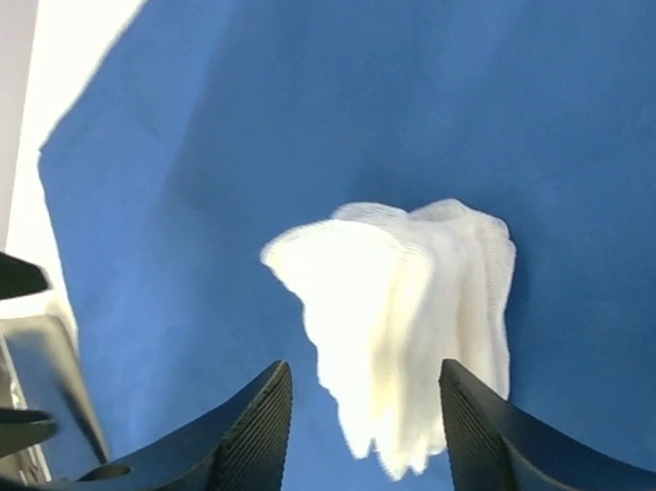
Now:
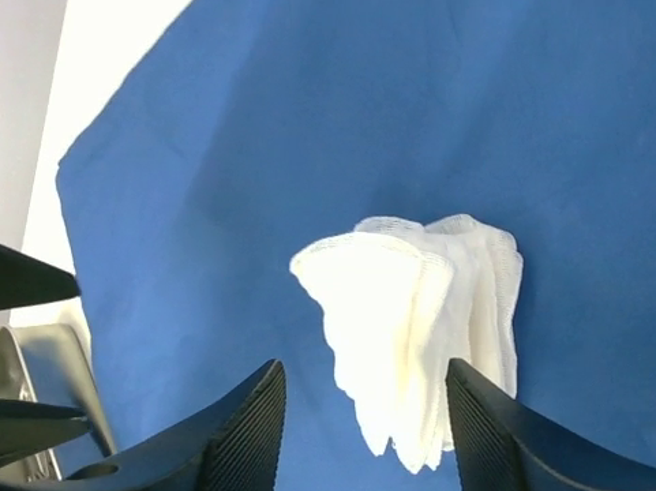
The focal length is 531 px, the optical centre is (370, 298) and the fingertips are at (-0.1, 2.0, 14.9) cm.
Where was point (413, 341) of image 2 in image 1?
[392, 337]
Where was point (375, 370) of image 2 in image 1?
[356, 367]
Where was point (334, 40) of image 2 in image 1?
[314, 13]
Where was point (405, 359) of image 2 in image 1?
[384, 356]
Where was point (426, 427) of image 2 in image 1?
[408, 429]
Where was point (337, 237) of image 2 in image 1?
[311, 226]
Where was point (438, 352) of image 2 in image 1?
[421, 349]
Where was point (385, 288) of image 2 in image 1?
[363, 281]
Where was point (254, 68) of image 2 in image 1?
[231, 46]
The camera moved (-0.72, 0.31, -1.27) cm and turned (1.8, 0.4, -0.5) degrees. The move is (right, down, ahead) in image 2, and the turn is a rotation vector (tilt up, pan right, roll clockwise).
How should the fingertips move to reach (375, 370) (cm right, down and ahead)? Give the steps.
Match in image 1: (356, 367)
Lens distortion: small
With the camera's turn undone = (356, 367) rotated by (-1.8, -0.4, 0.5) degrees = (352, 384)
Disparity in x = 352 - 375 = -23 px
Pixels from centre = 352 - 370 = -18 px
Depth = (focal length * move right - pixels from centre * move ahead) / disparity = (531 * (-0.72) - (-18) * (-1.27)) / (-23) = (-382.32 - 22.86) / (-23) = -405.18 / (-23) = 17.6 cm
Right of the camera = (x - centre x) * depth / focal length = (375 - 370) * 17.6 / 531 = 0.2 cm
Down from the camera = (y - centre y) * depth / focal length = (370 - 298) * 17.6 / 531 = 2.4 cm
Offset = (right, down, depth) - fingertips = (0.2, 2.4, 17.6) - (-0.1, 2.0, 14.9) = (0.3, 0.4, 2.7) cm
Between the fingers? no
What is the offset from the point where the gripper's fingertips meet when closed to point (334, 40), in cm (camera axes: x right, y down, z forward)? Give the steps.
Match in image 1: (314, 13)
Lens distortion: small
With the camera's turn undone = (314, 13) rotated by (-1.8, -0.4, 0.5) degrees = (314, 33)
Disparity in x = 314 - 334 = -20 px
Pixels from centre = 314 - 370 = -56 px
Depth = (focal length * move right - pixels from centre * move ahead) / disparity = (531 * (-0.72) - (-56) * (-1.27)) / (-20) = (-382.32 - 71.12) / (-20) = -453.44 / (-20) = 22.7 cm
Right of the camera = (x - centre x) * depth / focal length = (334 - 370) * 22.7 / 531 = -1.5 cm
Down from the camera = (y - centre y) * depth / focal length = (40 - 298) * 22.7 / 531 = -11.0 cm
Offset = (right, down, depth) - fingertips = (-1.5, -11.0, 22.7) - (-0.1, 2.0, 14.9) = (-1.4, -13.0, 7.8) cm
Between the fingers? no
